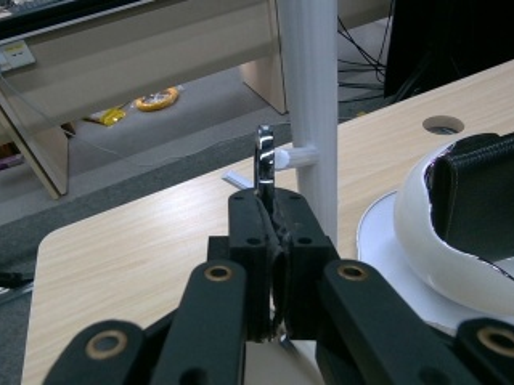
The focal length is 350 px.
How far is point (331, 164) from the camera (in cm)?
16.4
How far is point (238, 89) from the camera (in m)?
2.741
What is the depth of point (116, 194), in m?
1.928
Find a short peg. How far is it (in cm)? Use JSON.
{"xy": [293, 156], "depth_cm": 15.1}
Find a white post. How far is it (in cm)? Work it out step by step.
Location: (309, 89)
Opposite edges: (291, 123), (336, 123)
Size in the image = 336 - 291 = 45 px
Physical size ≈ 2.0 cm
Distance from the camera = focal length · physical size / size in the image = 350 · 2.0 / 45 = 15.6 cm
